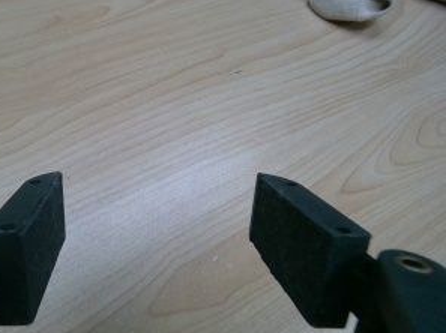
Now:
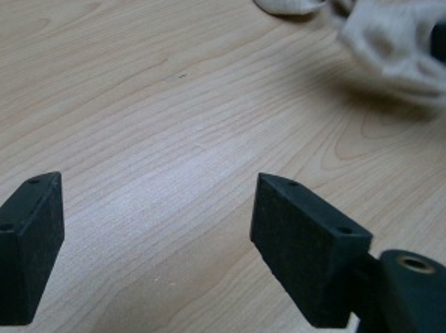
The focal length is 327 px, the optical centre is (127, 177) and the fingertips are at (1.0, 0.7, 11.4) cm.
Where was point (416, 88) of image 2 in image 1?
out of view
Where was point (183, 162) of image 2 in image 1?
[240, 153]
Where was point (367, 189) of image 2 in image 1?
[422, 195]
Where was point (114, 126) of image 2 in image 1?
[173, 113]
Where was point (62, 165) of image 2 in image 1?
[123, 145]
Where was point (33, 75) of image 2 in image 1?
[95, 59]
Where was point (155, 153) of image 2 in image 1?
[212, 142]
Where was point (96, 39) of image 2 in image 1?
[155, 30]
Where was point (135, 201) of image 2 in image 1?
[194, 185]
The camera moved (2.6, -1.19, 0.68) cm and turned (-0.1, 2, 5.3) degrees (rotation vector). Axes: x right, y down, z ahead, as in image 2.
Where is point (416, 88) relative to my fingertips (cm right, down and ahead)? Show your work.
Same point in image 1: out of view, so can't triangulate
Estimated depth ≈ 19.8 cm
Right of the camera ≈ 17.7 cm
Down from the camera ≈ -5.5 cm
Offset = (right, down, depth) - fingertips = (17.7, -5.5, 19.8) - (1.0, 0.7, 11.4) = (16.7, -6.2, 8.4) cm
Between the fingers? no
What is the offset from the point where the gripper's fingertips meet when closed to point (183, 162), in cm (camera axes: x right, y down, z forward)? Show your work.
Same point in image 1: (240, 153)
Lens distortion: small
With the camera's turn undone = (240, 153) rotated by (0.1, -2, -5.3) degrees = (225, 143)
Parallax in x = 225 - 183 = 42 px
Pixels from centre = 225 - 127 = 98 px
Depth = (focal length * move right - pixels from centre * move ahead) / parallax = (327 * 2.6 - 98 * 0.68) / 42 = (850.2 - 66.64) / 42 = 783.56 / 42 = 18.7 cm
Right of the camera = (x - centre x) * depth / focal length = (183 - 127) * 18.7 / 327 = 3.2 cm
Down from the camera = (y - centre y) * depth / focal length = (162 - 177) * 18.7 / 327 = -0.9 cm
Offset = (right, down, depth) - fingertips = (3.2, -0.9, 18.7) - (1.0, 0.7, 11.4) = (2.2, -1.6, 7.3) cm
Between the fingers? no
